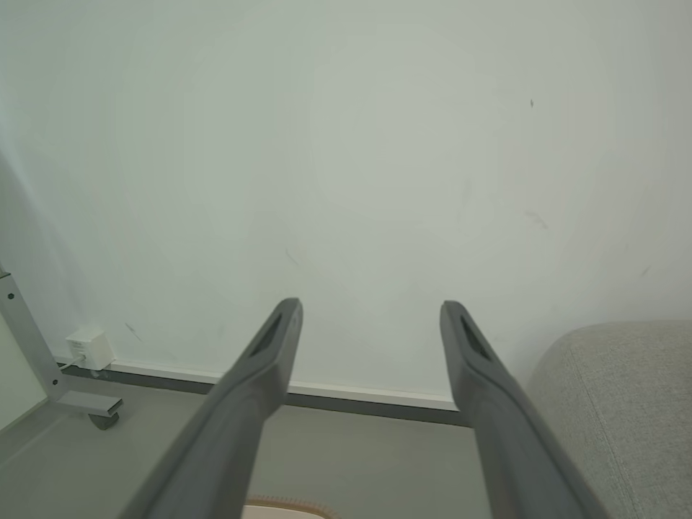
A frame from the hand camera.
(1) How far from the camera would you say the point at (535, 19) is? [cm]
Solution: Close to 43.8 cm.
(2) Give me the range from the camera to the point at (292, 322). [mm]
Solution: Roughly 98 mm.
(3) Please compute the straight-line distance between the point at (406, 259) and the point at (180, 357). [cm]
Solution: 62.8 cm
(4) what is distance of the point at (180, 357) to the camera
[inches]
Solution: The depth is 34.6 in.
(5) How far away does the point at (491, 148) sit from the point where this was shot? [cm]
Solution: Roughly 50.6 cm.
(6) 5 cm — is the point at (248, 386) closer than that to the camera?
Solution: nope
